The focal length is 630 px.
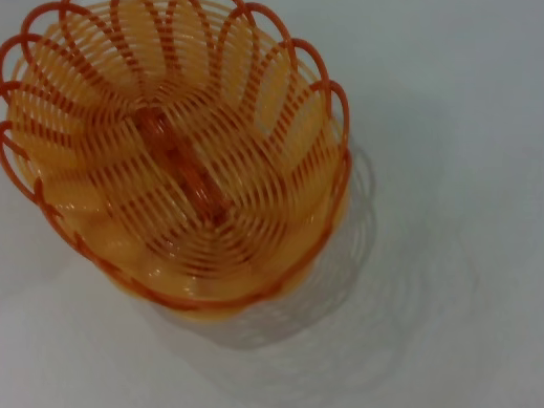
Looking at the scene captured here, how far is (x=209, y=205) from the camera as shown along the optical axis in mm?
282

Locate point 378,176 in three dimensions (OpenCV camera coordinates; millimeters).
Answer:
(53, -13, 316)

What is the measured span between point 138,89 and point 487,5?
211 mm

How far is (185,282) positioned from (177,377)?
0.128 ft

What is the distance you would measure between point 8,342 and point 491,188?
0.23 m

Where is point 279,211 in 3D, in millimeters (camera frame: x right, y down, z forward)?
(3, 3, 283)

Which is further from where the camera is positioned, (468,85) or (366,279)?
(468,85)

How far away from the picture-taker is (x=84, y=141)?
0.969 feet

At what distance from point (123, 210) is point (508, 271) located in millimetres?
174

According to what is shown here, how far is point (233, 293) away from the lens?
0.27m

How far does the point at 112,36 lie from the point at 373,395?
0.681 ft

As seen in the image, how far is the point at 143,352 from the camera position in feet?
0.88

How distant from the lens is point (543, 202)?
0.30 metres

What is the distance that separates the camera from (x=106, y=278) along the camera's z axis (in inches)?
11.34

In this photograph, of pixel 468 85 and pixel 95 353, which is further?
pixel 468 85

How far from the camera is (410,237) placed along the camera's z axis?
0.973ft

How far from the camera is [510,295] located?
0.918 feet

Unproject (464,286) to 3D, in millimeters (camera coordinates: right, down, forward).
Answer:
(85, 37, 282)

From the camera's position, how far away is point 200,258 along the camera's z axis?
27.6 cm

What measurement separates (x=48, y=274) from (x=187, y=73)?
118 mm

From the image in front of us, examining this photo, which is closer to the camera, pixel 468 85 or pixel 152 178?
pixel 152 178
